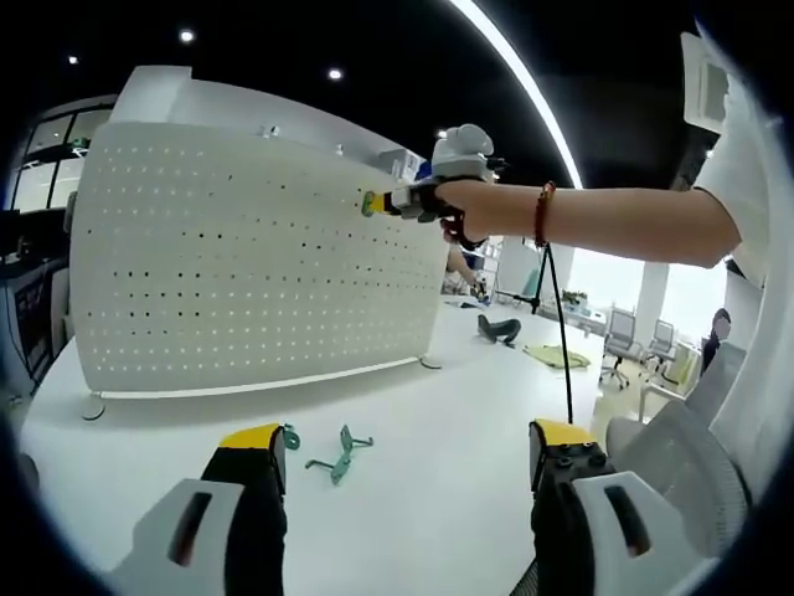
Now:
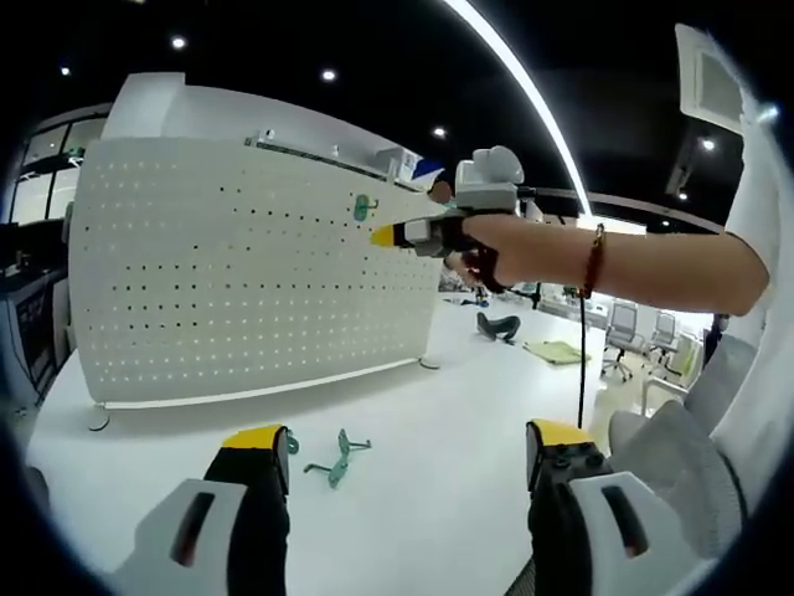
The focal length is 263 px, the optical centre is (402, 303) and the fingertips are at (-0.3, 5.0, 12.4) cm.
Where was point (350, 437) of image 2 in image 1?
[353, 433]
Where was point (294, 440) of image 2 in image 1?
[295, 435]
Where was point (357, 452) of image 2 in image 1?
[360, 449]
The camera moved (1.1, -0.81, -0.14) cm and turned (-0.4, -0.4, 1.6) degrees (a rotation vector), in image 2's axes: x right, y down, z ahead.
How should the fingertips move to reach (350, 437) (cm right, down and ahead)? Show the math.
Match in image 1: (353, 433)
Lens distortion: too large to triangulate
Depth ≈ 32.2 cm
Right of the camera ≈ -7.1 cm
Down from the camera ≈ 18.2 cm
From the fingertips = (right, down, depth) − fingertips = (-7.1, 18.2, 32.2) − (-0.3, 5.0, 12.4) = (-6.8, 13.2, 19.8) cm
Would the fingertips close on that exact spot? no
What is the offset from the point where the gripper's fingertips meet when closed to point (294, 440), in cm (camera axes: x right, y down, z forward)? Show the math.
Match in image 1: (295, 435)
Lens distortion: too large to triangulate
Depth ≈ 26.6 cm
Right of the camera ≈ -13.0 cm
Down from the camera ≈ 16.4 cm
From the fingertips = (right, down, depth) − fingertips = (-13.0, 16.4, 26.6) − (-0.3, 5.0, 12.4) = (-12.7, 11.4, 14.2) cm
Would the fingertips close on that exact spot? no
